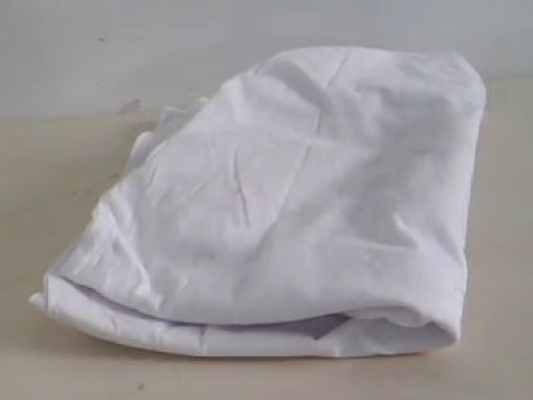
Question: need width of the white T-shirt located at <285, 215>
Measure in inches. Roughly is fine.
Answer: I'd estimate 8 inches.

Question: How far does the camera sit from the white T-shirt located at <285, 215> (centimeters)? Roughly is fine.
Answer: It's roughly 43 centimeters from the lens.

